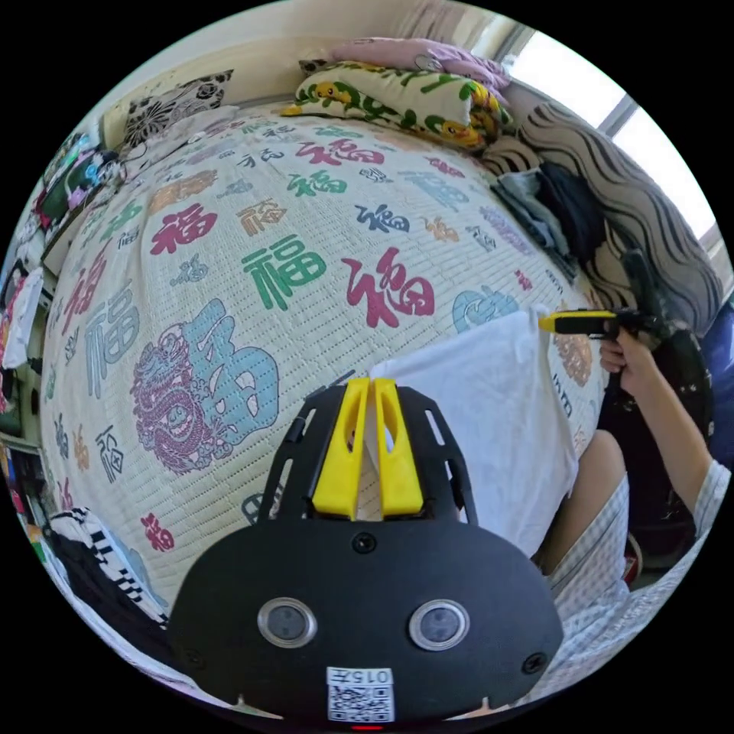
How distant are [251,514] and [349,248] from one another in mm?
358

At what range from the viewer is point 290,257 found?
0.850 feet

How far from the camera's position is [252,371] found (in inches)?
8.50

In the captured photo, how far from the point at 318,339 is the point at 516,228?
2.057 ft

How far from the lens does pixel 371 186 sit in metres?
0.34

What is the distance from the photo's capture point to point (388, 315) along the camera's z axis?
263 millimetres

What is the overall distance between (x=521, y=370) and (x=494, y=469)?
0.16m

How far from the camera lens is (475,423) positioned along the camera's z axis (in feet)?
0.83

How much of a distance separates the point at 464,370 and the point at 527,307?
0.23 meters

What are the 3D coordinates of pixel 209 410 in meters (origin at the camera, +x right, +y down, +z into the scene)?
(-0.176, 0.040, 0.196)

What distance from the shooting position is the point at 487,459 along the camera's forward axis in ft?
0.81

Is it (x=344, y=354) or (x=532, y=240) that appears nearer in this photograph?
(x=344, y=354)

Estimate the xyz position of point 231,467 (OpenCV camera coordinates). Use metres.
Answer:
(-0.146, 0.098, 0.187)

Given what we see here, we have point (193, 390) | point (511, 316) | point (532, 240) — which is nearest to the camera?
point (193, 390)

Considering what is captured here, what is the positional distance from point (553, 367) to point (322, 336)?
40.2 centimetres

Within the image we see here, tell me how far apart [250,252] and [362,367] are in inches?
9.16

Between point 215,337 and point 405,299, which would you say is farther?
point 405,299

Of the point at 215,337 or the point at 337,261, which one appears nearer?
the point at 215,337

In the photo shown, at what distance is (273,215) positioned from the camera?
274 mm

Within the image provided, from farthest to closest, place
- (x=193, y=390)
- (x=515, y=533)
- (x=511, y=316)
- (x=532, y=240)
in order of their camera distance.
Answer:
1. (x=532, y=240)
2. (x=511, y=316)
3. (x=515, y=533)
4. (x=193, y=390)

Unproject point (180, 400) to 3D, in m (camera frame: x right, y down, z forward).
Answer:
(-0.218, 0.029, 0.190)

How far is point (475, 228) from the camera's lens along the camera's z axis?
0.37m

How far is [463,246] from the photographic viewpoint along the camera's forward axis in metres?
0.34
